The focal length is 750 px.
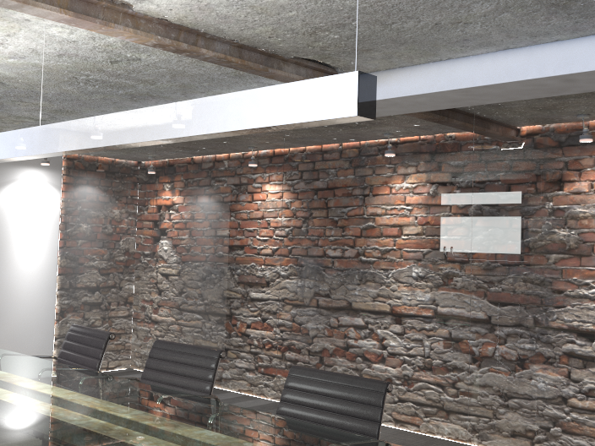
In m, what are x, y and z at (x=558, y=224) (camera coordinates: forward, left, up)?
(3.84, -1.34, -0.01)

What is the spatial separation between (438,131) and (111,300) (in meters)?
3.49

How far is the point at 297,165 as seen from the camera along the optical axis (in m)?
5.11

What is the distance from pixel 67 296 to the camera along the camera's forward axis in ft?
23.1

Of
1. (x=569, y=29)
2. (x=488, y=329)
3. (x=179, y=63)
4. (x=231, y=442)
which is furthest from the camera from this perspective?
(x=488, y=329)

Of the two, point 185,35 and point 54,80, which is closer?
point 185,35

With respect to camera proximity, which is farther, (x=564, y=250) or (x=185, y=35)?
(x=564, y=250)

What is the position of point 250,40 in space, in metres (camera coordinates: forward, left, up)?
(3.08, 0.19, 0.75)

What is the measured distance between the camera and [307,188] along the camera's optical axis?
5037mm

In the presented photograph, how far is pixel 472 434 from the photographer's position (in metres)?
4.12

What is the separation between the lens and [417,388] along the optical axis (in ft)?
14.3

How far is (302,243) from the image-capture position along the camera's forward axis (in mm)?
5049

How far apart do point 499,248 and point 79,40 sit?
239cm

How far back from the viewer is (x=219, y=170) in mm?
5658

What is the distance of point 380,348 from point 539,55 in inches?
85.8

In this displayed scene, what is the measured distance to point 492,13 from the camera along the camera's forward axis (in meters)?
2.63

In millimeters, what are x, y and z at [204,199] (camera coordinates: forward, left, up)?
(5755, 710, 179)

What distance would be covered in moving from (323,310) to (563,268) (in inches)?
64.7

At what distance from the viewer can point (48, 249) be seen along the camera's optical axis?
7.12 metres

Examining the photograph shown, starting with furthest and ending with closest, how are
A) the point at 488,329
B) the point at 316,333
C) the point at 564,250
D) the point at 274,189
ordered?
1. the point at 274,189
2. the point at 316,333
3. the point at 488,329
4. the point at 564,250

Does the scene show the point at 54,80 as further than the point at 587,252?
Yes

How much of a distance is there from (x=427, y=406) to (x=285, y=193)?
173cm

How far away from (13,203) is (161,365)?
3957mm
